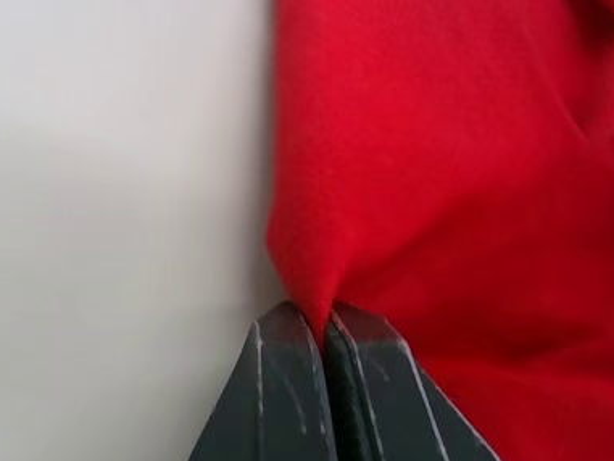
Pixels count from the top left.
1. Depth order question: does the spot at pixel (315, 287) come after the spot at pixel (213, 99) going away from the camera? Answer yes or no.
no
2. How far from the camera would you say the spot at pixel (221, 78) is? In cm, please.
about 13.6 cm
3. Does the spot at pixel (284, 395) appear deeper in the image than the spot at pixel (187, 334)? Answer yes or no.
no
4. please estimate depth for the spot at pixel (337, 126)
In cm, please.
about 11.0 cm
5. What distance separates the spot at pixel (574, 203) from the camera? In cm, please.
about 12.4 cm
